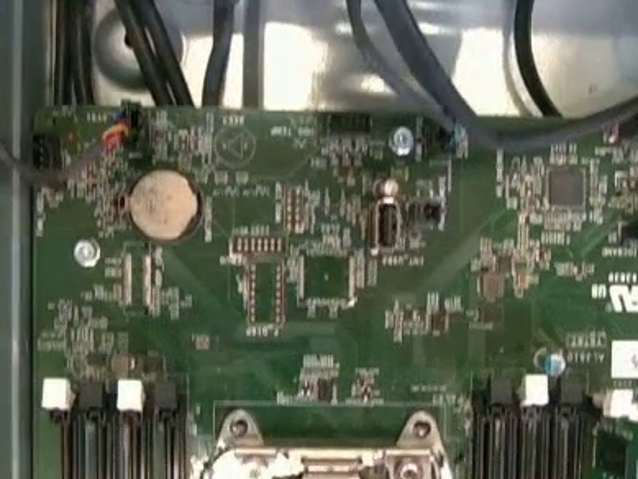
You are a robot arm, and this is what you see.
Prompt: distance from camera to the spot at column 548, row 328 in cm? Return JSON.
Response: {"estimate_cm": 20.0}

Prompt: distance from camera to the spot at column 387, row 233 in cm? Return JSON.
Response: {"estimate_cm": 18.6}

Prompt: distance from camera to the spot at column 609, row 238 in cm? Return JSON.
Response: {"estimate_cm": 20.3}

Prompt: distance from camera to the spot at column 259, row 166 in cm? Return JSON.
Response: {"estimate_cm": 20.0}

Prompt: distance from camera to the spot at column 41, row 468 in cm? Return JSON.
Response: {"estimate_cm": 18.9}

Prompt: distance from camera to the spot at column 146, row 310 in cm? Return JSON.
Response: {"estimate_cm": 19.5}

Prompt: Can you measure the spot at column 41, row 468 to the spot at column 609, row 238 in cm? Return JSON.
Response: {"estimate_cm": 18.7}

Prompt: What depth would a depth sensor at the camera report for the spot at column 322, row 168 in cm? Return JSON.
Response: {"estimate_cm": 20.1}

